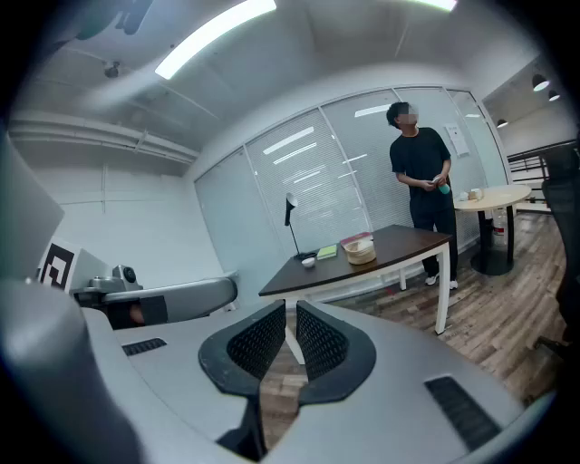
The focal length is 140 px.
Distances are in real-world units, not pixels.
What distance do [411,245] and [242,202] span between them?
1810 mm

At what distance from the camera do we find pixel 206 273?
68.73 inches

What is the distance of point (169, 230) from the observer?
1475 millimetres

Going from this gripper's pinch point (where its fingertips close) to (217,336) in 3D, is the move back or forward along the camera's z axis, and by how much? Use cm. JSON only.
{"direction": "back", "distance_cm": 5.2}

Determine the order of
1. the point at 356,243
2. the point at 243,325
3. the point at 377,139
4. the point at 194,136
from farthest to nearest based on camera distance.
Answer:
the point at 194,136 → the point at 377,139 → the point at 356,243 → the point at 243,325

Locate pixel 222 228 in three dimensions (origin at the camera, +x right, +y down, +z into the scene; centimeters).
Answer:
(-100.4, -5.8, 189.0)

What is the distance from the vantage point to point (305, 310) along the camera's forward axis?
0.091 meters

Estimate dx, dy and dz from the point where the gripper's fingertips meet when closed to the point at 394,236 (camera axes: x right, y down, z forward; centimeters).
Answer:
(78.3, -2.1, 77.6)

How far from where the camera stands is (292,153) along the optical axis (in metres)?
1.507

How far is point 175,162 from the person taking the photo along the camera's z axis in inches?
70.51

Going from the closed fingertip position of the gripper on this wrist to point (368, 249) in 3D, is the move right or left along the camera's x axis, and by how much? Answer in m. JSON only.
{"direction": "right", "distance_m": 0.418}

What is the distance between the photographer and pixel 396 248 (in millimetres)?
685

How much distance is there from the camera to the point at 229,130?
5.395 feet

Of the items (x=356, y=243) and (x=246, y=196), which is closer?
(x=356, y=243)

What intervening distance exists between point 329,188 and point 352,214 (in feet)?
1.266

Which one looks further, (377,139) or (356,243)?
(377,139)

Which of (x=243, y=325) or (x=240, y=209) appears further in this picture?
(x=240, y=209)

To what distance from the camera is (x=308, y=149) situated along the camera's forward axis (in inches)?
57.15

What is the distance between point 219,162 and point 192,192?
2.295 ft

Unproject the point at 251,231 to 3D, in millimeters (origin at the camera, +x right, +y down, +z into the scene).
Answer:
(-522, -16, 1776)

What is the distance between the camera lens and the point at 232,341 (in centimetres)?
5.5

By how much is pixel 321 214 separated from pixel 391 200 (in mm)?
806

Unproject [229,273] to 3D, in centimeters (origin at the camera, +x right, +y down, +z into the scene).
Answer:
(-91.0, 60.4, 189.8)

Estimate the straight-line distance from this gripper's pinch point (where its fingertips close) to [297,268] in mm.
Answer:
981

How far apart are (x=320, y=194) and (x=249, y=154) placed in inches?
42.49

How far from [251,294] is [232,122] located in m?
2.586

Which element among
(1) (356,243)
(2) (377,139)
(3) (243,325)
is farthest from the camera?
(2) (377,139)
